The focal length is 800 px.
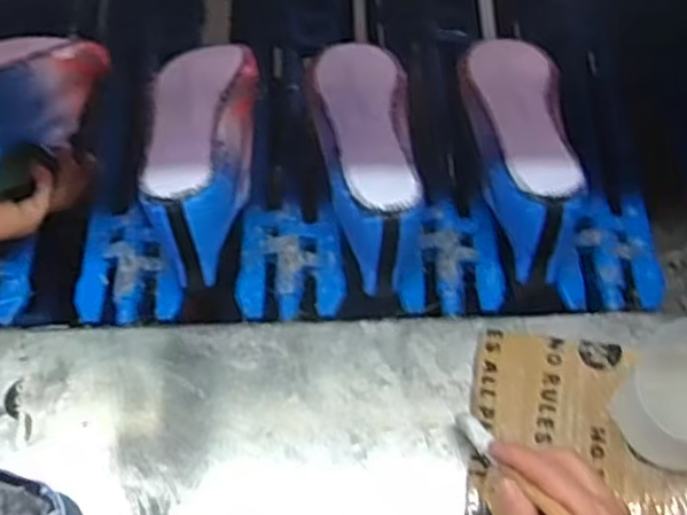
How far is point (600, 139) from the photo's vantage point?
834 mm

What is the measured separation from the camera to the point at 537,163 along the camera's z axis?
2.195 ft

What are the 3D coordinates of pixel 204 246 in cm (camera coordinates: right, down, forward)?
(-11.4, -0.6, 67.3)

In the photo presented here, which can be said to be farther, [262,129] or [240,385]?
[262,129]

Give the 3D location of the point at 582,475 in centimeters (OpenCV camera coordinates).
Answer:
(15.7, 14.4, 51.2)

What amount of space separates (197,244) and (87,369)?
0.13 metres

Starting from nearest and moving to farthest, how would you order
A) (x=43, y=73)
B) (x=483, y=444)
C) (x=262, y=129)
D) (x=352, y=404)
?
1. (x=483, y=444)
2. (x=352, y=404)
3. (x=43, y=73)
4. (x=262, y=129)

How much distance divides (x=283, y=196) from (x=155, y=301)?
0.510ft

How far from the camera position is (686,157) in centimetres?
81.1

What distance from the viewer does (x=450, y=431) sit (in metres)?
0.60

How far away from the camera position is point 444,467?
709 mm

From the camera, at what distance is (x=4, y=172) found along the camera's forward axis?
25.99 inches

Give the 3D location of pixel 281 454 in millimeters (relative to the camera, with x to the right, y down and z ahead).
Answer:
(-48, 154, 606)

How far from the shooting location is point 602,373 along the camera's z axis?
2.048 ft

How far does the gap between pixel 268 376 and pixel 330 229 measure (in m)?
0.17

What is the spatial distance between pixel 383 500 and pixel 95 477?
0.26m

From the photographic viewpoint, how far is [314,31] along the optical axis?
34.68 inches

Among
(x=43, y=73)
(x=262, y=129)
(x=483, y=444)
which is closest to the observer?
(x=483, y=444)

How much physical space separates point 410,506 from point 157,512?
9.60 inches

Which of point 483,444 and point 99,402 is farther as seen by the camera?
point 99,402

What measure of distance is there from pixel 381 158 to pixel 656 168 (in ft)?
1.05

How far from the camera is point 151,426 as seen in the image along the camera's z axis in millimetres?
617
